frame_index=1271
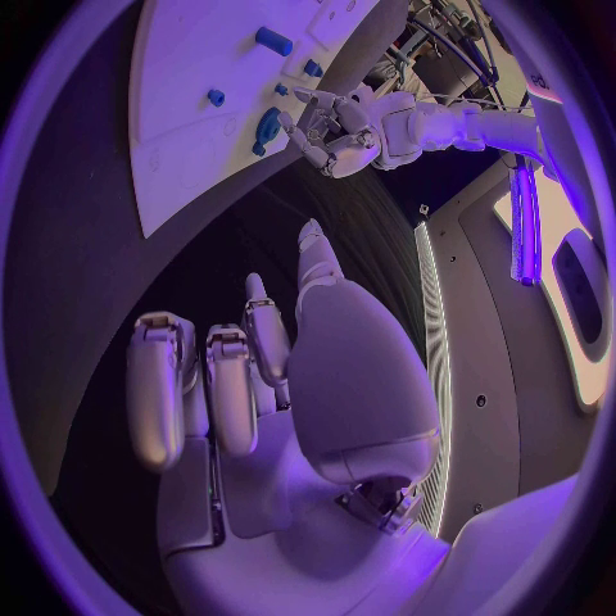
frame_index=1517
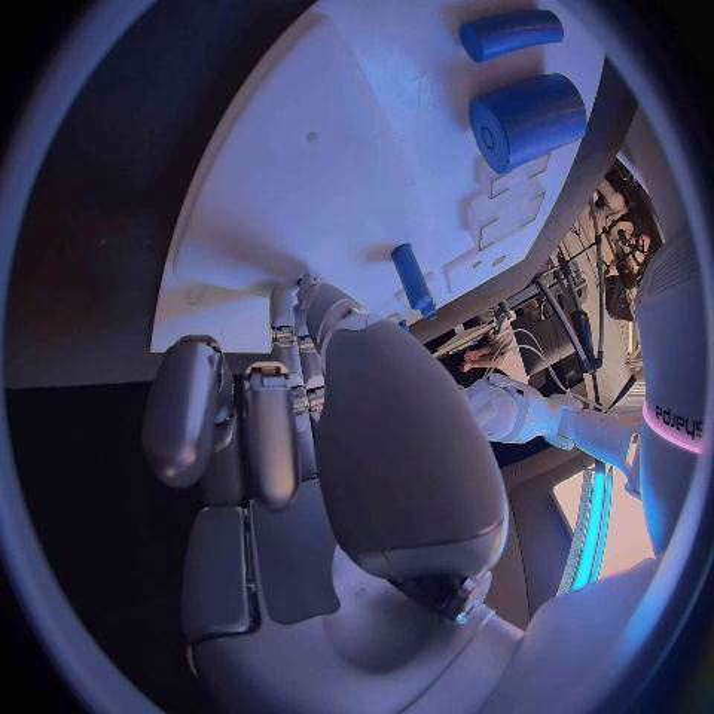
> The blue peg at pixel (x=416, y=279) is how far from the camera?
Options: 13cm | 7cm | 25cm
13cm
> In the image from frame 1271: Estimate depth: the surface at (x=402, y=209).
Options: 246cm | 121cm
246cm
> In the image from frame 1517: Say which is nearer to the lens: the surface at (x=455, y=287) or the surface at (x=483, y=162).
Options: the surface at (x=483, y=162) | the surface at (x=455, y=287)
the surface at (x=483, y=162)
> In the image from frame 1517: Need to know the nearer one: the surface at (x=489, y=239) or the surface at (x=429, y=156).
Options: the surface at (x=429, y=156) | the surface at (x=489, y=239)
the surface at (x=429, y=156)
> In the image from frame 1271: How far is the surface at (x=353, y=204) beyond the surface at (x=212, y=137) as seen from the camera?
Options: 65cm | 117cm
117cm
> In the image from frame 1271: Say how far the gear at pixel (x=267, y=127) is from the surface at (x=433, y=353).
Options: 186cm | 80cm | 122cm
186cm
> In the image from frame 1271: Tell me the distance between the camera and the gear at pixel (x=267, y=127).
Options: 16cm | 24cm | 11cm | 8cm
24cm
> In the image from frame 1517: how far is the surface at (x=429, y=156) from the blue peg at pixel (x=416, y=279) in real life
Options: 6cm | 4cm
6cm
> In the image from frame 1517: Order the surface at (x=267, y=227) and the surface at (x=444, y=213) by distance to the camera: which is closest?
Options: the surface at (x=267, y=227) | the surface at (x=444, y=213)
the surface at (x=267, y=227)
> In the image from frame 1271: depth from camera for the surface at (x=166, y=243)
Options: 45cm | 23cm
23cm
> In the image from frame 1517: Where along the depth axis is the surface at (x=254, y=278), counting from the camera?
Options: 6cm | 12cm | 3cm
12cm
